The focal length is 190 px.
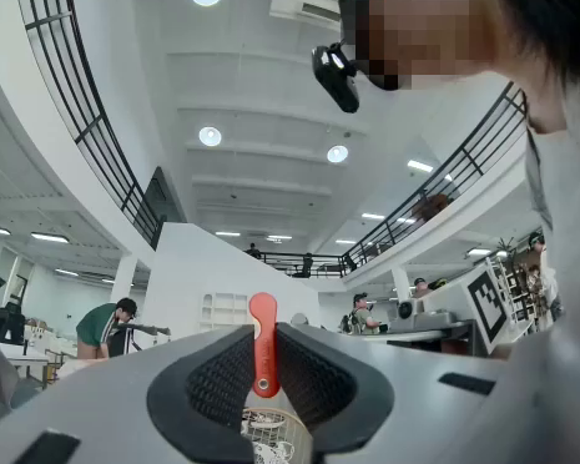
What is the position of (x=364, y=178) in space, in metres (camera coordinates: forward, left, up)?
(5.916, -2.451, 1.719)

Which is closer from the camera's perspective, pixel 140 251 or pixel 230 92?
pixel 140 251

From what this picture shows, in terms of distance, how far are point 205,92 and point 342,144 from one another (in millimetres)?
3882

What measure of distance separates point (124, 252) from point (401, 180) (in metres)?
7.709

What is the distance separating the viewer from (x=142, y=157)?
3080 mm

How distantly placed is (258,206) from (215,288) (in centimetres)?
389.5

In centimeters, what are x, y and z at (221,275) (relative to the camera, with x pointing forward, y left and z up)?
(381.5, 147.2, -93.7)

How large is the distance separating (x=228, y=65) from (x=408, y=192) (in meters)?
6.756

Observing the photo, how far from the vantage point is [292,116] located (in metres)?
4.325

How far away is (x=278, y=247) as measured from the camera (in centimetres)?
887.8

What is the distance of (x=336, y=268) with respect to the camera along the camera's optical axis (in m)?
6.595

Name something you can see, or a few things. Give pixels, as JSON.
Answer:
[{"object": "utility knife", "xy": [262, 347]}]

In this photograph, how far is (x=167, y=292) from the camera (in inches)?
128.13

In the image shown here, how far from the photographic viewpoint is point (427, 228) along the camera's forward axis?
3.529 metres

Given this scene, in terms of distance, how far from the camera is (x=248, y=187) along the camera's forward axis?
6.056 metres

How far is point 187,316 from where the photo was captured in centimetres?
313.9

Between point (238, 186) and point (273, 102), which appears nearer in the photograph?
point (273, 102)
